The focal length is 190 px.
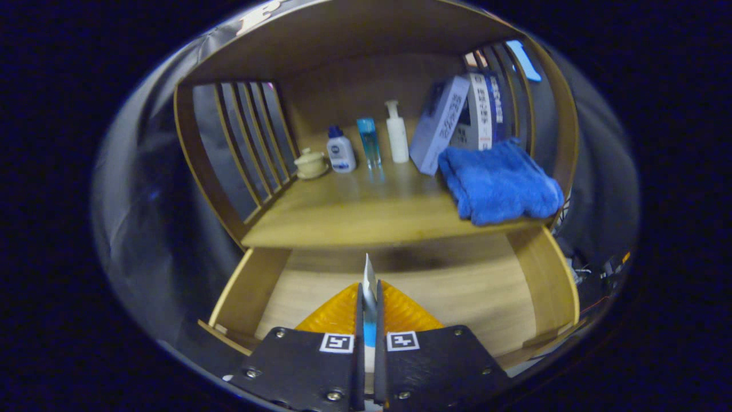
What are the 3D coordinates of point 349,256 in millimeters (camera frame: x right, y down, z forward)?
(-42, 97, 366)

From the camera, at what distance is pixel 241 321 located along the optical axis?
8.00 inches

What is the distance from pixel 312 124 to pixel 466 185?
17.69 inches

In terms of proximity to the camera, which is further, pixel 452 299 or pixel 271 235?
pixel 271 235

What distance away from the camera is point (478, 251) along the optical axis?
1.022 ft

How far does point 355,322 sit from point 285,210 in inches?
12.35

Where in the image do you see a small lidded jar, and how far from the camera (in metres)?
(310, 165), 0.435 metres

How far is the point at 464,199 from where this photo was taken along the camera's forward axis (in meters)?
0.217

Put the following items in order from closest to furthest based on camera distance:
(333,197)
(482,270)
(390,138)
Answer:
1. (482,270)
2. (333,197)
3. (390,138)

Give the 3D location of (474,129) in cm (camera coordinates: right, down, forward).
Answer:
(20.9, -19.3, 29.7)

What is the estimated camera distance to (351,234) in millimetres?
254

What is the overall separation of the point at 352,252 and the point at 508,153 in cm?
37.0

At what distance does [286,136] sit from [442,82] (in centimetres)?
44.0

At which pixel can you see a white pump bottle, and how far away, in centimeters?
[397, 134], 40.7 centimeters

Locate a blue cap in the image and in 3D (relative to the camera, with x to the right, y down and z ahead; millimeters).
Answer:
(335, 132), at (-81, -217, 393)

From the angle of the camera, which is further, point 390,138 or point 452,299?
point 390,138

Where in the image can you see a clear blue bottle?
[369, 142]

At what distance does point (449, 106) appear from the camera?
264mm

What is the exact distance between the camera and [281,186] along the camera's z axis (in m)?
0.421

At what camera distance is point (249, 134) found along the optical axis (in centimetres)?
29.6

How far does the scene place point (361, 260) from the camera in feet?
1.157

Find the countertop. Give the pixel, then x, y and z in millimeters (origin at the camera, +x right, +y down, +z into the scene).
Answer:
[343, 215], at (-43, 3, 298)

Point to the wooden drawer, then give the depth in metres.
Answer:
(246, 294), 0.239 metres
